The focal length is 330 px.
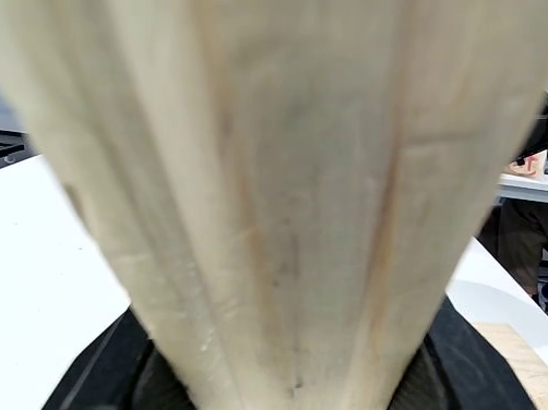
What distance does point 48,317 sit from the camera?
24.8 cm

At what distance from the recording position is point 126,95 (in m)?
0.041

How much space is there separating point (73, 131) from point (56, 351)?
0.239 m

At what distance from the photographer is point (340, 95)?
39mm

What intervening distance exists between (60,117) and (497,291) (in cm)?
41.8

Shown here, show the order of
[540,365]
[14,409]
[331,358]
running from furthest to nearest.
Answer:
[540,365]
[14,409]
[331,358]

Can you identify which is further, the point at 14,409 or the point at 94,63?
the point at 14,409

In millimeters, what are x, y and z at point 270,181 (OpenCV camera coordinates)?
(0, -3, 43)

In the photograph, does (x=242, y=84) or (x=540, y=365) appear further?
(x=540, y=365)

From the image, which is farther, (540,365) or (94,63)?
(540,365)

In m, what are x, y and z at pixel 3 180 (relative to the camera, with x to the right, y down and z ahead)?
(-0.327, -0.028, 0.435)

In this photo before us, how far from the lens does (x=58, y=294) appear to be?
0.884ft

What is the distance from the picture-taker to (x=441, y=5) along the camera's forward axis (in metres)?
0.036

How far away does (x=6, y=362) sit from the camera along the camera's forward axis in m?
0.211

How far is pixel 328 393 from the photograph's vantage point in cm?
6.1

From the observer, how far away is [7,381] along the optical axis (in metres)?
0.200

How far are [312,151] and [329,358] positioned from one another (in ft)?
0.124

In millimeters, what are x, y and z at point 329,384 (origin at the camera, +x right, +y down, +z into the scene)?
(10, 34, 60)

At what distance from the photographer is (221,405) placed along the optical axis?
0.217 ft

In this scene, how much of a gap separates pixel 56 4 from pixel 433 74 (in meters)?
0.041

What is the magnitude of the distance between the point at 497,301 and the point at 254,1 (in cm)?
39.3

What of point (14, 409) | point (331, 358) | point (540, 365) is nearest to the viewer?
point (331, 358)

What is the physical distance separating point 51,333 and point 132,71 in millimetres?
261
